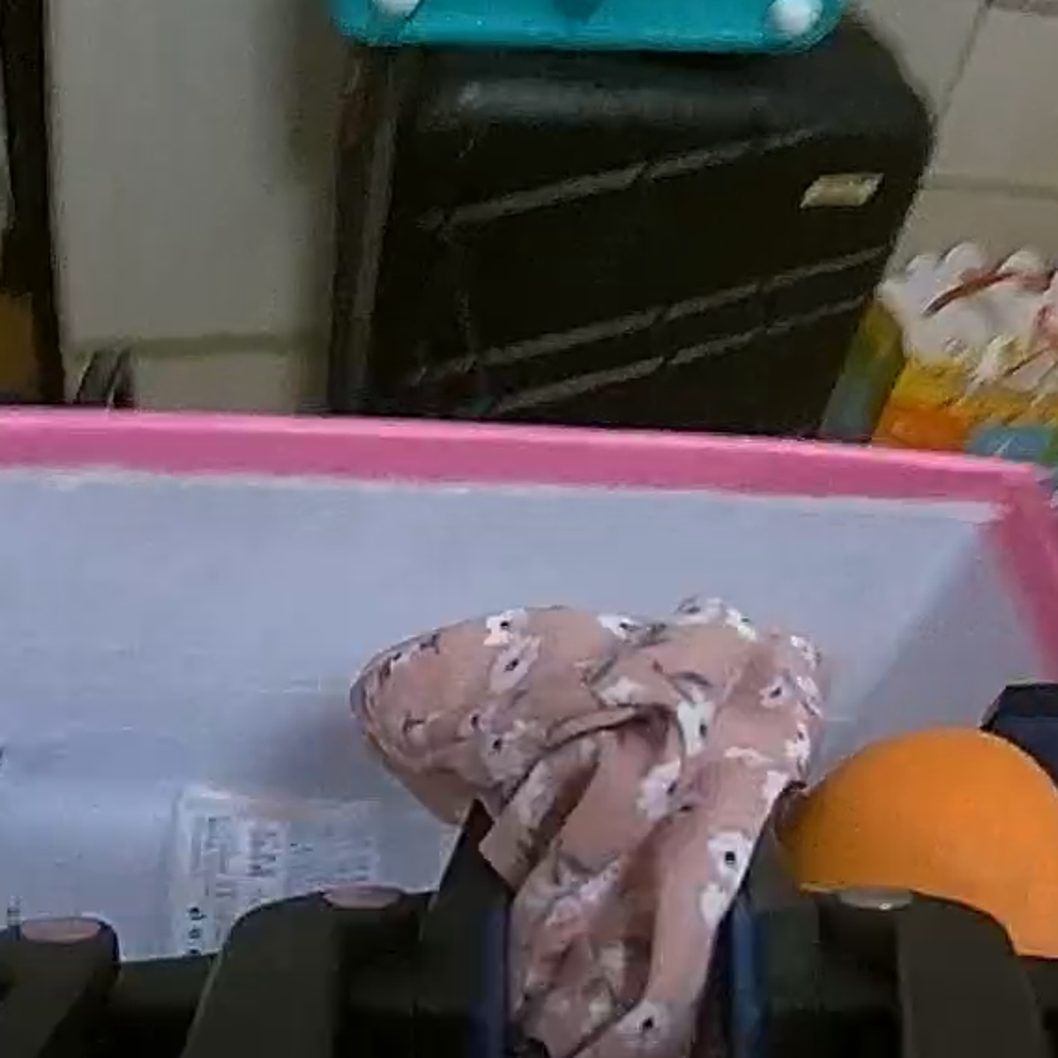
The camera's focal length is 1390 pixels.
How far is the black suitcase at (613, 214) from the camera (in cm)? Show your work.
Real span ≈ 36.7 cm
Endpoints: (335, 201), (902, 229)
Span in pixels = √((902 - 335)² + (229 - 201)²) = 568 px
Distance = focal length · real span / span in pixels = 1390 · 36.7 / 568 = 89.8 cm
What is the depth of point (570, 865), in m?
0.130
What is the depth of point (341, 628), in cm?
24.4
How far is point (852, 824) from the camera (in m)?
0.161
